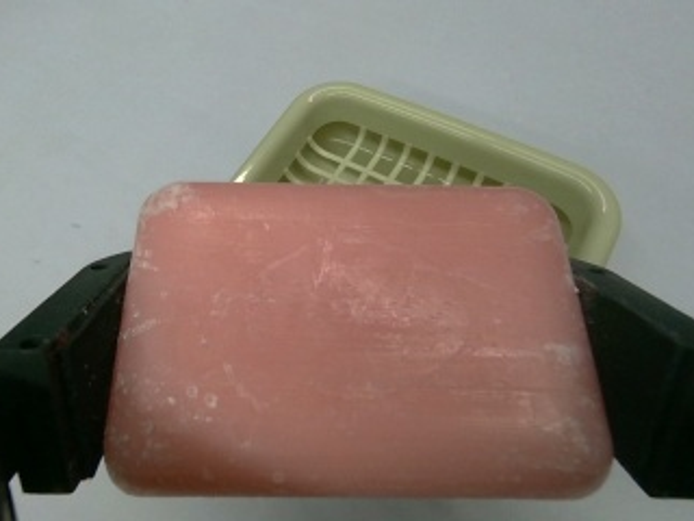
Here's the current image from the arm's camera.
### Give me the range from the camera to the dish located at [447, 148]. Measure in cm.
The dish located at [447, 148] has a depth from the camera of 17.8 cm.

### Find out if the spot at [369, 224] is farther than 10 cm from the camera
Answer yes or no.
no

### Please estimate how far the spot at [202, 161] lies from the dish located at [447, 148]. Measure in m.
Measured point to point, the spot at [202, 161] and the dish located at [447, 148] are 0.109 m apart.

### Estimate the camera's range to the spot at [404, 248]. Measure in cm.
The spot at [404, 248] lies at roughly 7.7 cm from the camera.

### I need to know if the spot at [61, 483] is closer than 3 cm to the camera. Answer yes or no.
no

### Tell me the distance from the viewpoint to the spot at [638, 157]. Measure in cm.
Seen from the camera, the spot at [638, 157] lies at a depth of 20.5 cm.

